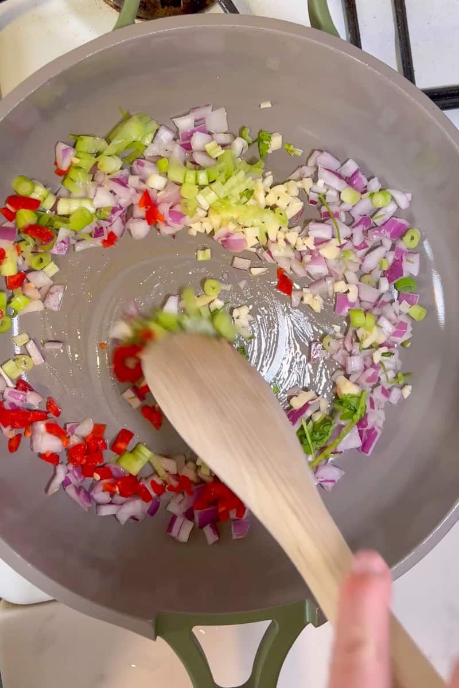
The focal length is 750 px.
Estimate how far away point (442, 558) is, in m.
0.352
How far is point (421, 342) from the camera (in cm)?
37.7
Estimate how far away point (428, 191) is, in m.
0.360
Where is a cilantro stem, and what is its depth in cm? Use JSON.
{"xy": [342, 433], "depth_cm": 37.1}
